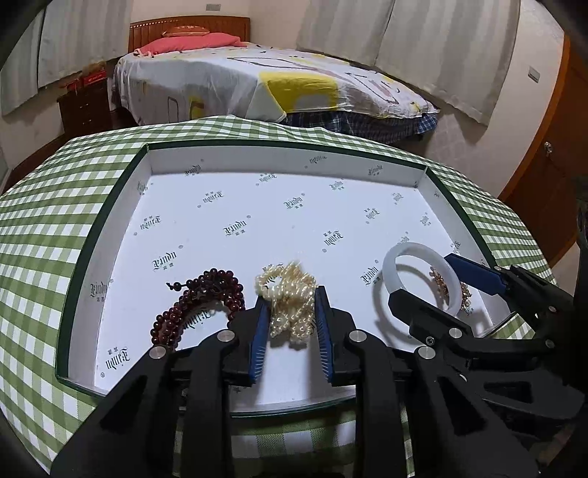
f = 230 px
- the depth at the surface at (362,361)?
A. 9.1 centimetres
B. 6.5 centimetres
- B
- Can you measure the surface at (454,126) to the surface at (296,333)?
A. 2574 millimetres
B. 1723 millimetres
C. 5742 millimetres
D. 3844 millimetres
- B
